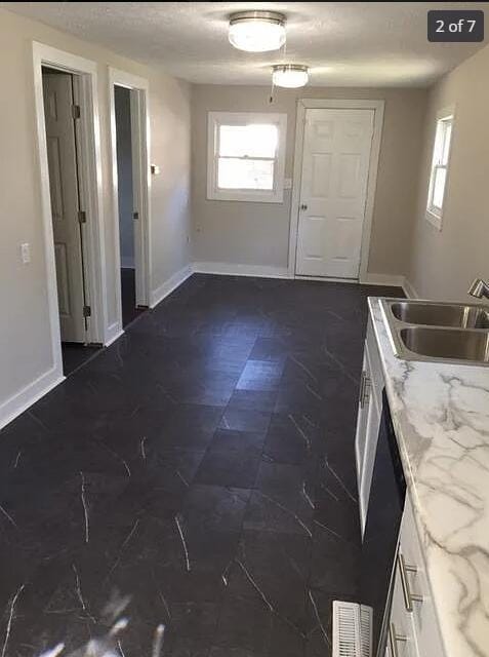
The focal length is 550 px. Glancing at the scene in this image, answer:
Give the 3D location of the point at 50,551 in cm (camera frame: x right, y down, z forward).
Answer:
(-79, 91, 226)

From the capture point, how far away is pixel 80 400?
360 centimetres

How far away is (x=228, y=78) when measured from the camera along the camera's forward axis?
233 inches

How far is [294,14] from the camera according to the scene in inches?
117

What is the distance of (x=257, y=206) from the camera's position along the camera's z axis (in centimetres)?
697

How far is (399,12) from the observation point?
9.30 feet

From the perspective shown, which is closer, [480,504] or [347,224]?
[480,504]

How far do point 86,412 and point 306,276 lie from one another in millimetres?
4281

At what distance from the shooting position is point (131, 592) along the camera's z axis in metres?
2.07

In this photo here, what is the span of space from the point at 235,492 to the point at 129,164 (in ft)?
17.8

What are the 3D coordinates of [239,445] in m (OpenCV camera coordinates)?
(-0.03, 0.66, 3.13)

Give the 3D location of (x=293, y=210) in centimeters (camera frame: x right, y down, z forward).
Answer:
(61, -146, 689)

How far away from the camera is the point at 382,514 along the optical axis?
1.61m

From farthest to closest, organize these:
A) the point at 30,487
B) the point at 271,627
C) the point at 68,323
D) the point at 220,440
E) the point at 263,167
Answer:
1. the point at 263,167
2. the point at 68,323
3. the point at 220,440
4. the point at 30,487
5. the point at 271,627

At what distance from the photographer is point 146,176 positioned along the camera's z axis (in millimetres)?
5285

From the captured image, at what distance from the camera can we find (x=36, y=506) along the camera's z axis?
2.54 metres

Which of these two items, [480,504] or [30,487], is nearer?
[480,504]

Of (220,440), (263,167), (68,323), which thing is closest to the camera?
(220,440)

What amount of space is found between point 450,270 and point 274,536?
267 cm

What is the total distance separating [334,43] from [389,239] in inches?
133

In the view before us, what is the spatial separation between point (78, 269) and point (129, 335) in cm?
77

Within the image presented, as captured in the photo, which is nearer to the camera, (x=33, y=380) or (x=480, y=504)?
(x=480, y=504)

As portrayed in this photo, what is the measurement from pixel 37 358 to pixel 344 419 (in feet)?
6.63
